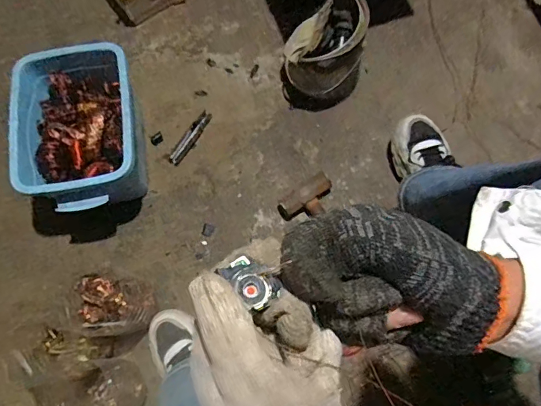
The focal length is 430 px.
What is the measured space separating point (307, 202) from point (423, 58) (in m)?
0.40

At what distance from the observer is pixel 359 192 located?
819 millimetres

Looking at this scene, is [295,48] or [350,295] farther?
[295,48]

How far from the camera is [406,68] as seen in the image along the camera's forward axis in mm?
876

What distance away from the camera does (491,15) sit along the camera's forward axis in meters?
0.88

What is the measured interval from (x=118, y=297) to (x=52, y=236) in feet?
0.79

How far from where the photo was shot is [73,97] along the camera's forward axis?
0.79 metres

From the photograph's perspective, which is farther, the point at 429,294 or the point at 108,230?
the point at 108,230

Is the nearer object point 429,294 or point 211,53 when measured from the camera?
point 429,294

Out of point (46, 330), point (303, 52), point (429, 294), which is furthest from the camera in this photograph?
point (303, 52)

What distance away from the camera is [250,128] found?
2.844 feet

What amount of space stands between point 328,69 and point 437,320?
0.61 m

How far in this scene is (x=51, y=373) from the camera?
28.82 inches

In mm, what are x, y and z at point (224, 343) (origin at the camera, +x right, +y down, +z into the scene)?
(-21, 64, 197)

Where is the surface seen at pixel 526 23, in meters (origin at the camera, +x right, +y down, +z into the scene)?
(0.529, -0.370, 0.869)

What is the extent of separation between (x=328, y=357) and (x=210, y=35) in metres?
0.83

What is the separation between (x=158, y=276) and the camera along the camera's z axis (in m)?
0.80

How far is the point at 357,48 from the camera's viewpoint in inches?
28.94

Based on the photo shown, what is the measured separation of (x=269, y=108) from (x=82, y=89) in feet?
1.14

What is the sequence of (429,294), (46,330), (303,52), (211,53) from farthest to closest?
(211,53) → (303,52) → (46,330) → (429,294)

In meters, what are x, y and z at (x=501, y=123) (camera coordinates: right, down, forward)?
(0.461, -0.159, 0.843)

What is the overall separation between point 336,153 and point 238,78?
26.0 centimetres

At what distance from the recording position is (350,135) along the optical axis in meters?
0.85
